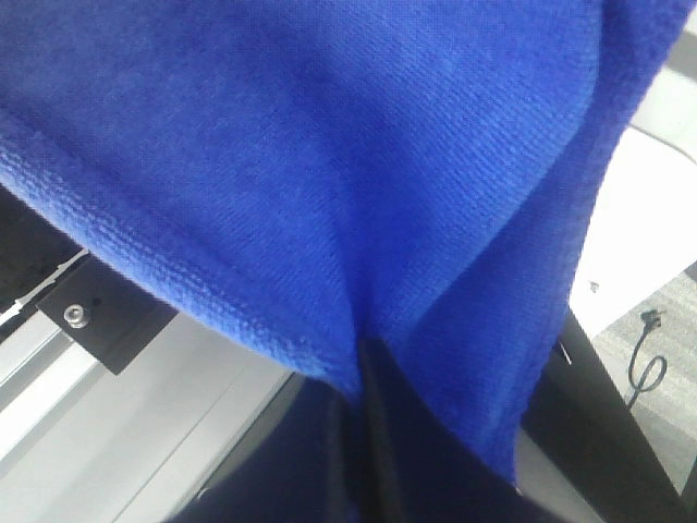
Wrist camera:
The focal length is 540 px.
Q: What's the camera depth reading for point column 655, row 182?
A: 33.5 centimetres.
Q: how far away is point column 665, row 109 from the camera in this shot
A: 30.6 centimetres.
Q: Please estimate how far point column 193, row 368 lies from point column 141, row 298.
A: 9.3 centimetres.
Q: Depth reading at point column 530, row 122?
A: 12.9 centimetres.
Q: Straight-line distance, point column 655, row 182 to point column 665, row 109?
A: 4.9 centimetres.
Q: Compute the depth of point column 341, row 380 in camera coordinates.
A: 9.8 centimetres.
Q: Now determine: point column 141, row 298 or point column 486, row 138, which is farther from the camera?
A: Point column 141, row 298.
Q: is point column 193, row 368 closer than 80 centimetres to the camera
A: Yes.
